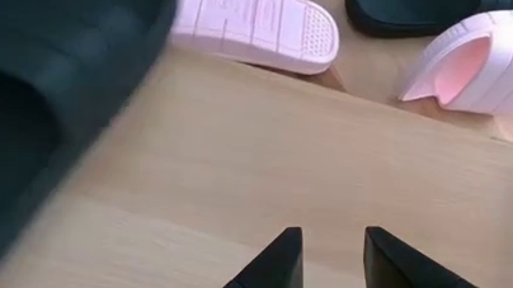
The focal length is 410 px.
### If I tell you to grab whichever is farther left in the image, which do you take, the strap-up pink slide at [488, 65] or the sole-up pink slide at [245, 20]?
the sole-up pink slide

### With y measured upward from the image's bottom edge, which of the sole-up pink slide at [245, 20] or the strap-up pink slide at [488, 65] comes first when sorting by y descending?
the sole-up pink slide

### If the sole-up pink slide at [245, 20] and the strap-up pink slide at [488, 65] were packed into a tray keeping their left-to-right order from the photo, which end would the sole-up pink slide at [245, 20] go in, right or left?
left

